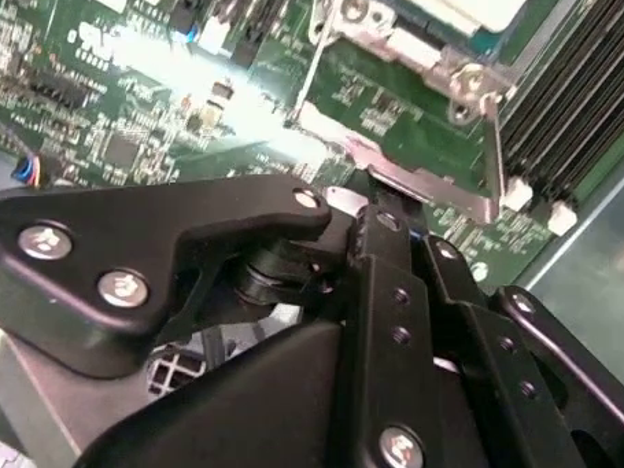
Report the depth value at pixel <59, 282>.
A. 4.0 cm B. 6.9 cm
B

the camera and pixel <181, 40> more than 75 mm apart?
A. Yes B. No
A

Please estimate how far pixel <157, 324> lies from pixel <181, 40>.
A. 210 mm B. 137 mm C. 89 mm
B

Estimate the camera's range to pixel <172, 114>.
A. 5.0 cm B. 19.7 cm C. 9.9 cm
B

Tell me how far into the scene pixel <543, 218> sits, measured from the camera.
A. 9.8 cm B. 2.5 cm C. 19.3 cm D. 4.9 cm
C

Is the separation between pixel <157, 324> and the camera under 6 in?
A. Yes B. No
A

